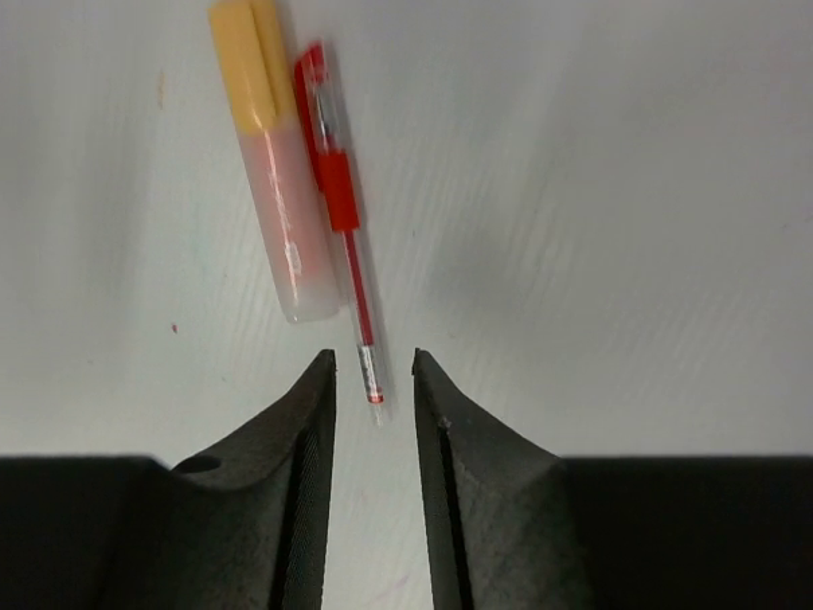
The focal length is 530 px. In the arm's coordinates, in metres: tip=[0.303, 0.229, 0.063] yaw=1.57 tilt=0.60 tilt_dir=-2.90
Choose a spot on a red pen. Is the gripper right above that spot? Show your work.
Red pen: at (319, 98)
Spot straight below the gripper: (399, 298)
Offset right in the picture: about -0.028 m
Offset up in the picture: about 0.074 m
Picture right, in the arm's axes = (cos(yaw), sin(yaw)) = (cos(1.57), sin(1.57)) = (0.001, 1.000)
Picture up, in the arm's axes = (-sin(yaw), cos(yaw)) = (-1.000, 0.001)
Move = offset right * picture right + offset up * picture up = -0.028 * (0.001, 1.000) + 0.074 * (-1.000, 0.001) = (-0.074, -0.028) m
Target = tip + move = (0.303, 0.229) + (-0.074, -0.028) = (0.229, 0.201) m
Distance to move = sqrt((-0.074)^2 + (-0.028)^2) = 0.079 m
Lined up (within 0.02 m)? 0.079 >= 0.02, so no
